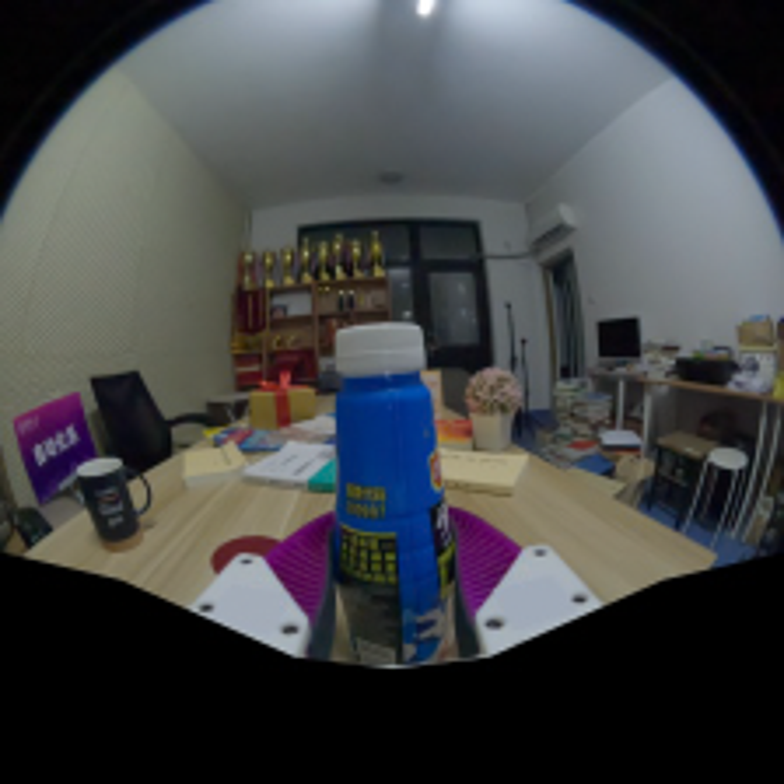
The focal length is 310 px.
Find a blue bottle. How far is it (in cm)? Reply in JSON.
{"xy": [393, 544], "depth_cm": 9.4}
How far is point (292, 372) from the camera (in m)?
3.304
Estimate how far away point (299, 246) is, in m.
3.335
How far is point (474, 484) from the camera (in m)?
0.422
